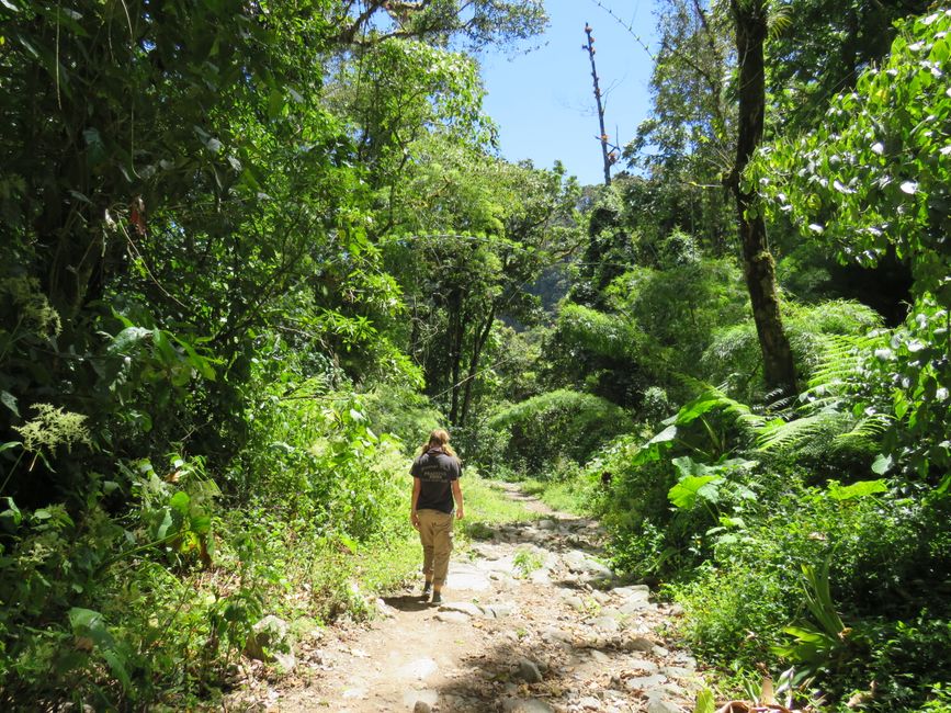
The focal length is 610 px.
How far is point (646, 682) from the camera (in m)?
4.031
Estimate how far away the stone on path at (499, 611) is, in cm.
549.2
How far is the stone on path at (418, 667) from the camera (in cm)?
403.1
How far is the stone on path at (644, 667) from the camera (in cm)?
434.0
